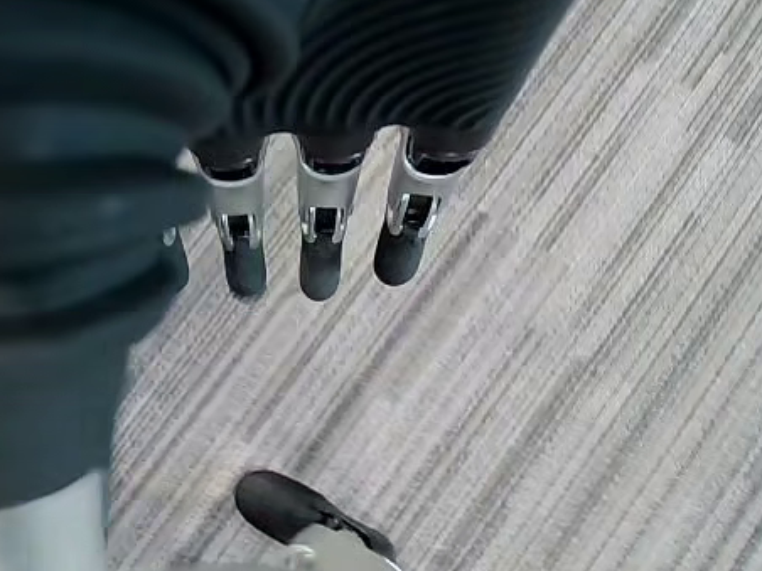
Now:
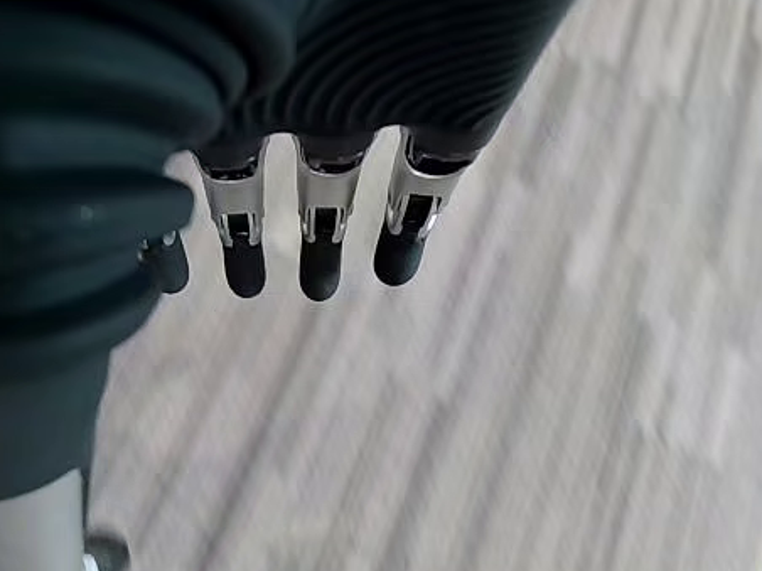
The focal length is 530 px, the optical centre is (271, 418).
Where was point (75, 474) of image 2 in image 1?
on the gripper
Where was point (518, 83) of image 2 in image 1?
on the gripper
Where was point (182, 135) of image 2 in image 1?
on the gripper
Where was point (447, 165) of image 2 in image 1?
on the gripper
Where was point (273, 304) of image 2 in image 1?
hidden
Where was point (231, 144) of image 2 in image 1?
on the gripper
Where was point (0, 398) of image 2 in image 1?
on the gripper
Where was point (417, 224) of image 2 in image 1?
on the gripper
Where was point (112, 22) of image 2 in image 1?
on the gripper
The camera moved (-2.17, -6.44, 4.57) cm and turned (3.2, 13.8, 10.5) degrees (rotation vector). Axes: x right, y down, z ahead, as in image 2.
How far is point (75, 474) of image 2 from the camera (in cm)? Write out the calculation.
In image 1: it moves with the camera, so can't triangulate
Depth by eye ≈ 6.9 cm
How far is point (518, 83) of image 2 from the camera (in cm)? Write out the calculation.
In image 1: it moves with the camera, so can't triangulate
Depth by eye ≈ 6.9 cm
